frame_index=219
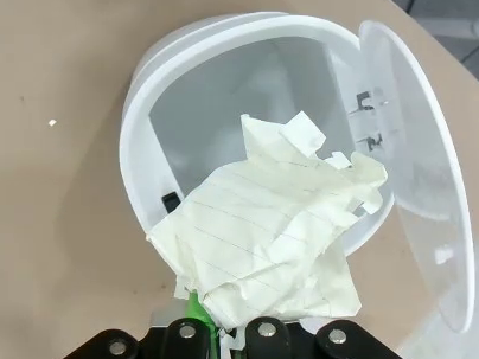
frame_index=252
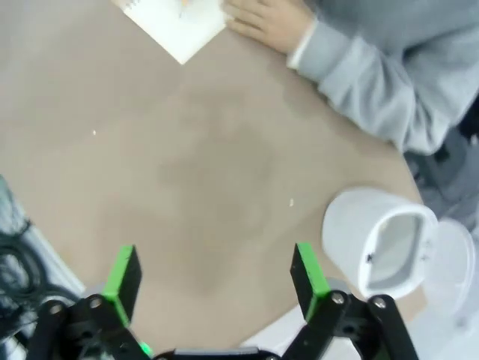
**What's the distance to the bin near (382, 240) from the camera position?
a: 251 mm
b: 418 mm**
b

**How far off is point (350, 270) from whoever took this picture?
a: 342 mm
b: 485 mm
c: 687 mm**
a

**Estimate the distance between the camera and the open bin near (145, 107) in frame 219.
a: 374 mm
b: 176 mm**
b

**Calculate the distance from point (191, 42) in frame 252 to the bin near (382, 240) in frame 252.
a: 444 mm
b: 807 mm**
a

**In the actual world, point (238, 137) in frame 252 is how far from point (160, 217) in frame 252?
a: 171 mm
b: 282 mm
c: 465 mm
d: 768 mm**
a

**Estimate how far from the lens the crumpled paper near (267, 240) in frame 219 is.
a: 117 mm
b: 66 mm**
a

